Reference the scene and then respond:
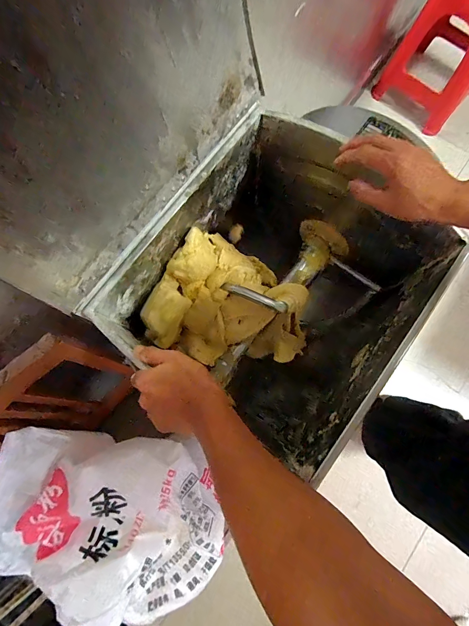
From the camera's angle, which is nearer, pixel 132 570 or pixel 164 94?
pixel 164 94

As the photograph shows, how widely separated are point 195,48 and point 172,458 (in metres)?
0.652

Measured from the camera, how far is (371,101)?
1615 millimetres

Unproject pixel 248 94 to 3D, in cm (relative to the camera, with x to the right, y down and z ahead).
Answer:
(2.3, -35.1, 51.4)

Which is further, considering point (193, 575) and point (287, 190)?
point (287, 190)

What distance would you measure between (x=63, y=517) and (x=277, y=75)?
215.1 cm

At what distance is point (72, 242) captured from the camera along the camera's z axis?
412 mm

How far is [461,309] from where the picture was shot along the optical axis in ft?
4.489

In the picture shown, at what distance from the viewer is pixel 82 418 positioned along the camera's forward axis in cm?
69.6

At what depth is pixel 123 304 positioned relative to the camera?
55.1 centimetres

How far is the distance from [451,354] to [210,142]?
56.48 inches

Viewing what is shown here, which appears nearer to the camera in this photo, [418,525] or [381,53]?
[418,525]

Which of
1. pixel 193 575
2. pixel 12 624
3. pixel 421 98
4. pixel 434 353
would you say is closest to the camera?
pixel 193 575

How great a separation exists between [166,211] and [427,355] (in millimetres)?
1402

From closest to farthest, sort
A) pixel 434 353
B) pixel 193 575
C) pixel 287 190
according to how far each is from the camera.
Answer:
pixel 193 575
pixel 287 190
pixel 434 353

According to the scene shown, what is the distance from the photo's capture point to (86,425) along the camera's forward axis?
2.319ft

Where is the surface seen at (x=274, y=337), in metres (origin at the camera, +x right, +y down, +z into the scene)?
(0.087, 0.054, 0.691)

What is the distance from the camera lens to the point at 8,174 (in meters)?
0.322

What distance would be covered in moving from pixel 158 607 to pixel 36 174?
2.679 ft

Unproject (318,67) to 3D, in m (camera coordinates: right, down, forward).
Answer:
(0.449, -1.314, 1.712)

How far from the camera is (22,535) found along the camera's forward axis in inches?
24.60

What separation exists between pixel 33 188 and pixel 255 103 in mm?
385

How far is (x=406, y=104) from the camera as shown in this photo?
1.664 metres
